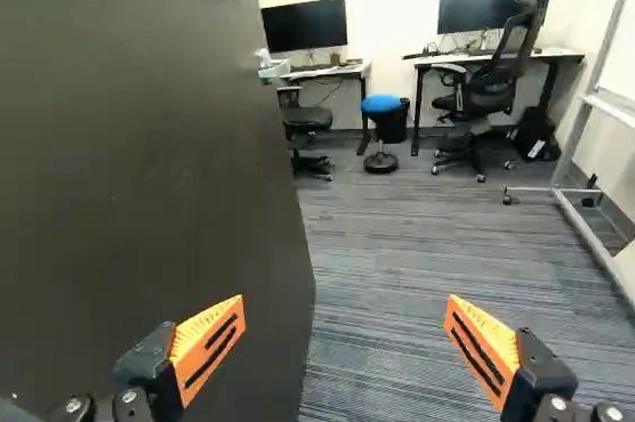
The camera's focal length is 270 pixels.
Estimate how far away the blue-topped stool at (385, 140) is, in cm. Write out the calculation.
Actual span ≈ 59.5 cm
Edge pixels: (385, 95), (385, 172)
Apparent span = 172 - 95 = 77 px
Distance from the camera = focal length * actual span / apparent span = 270 * 59.5 / 77 = 208.6 cm
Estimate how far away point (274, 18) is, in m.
2.483
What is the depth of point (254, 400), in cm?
58.6
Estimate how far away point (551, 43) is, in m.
2.305
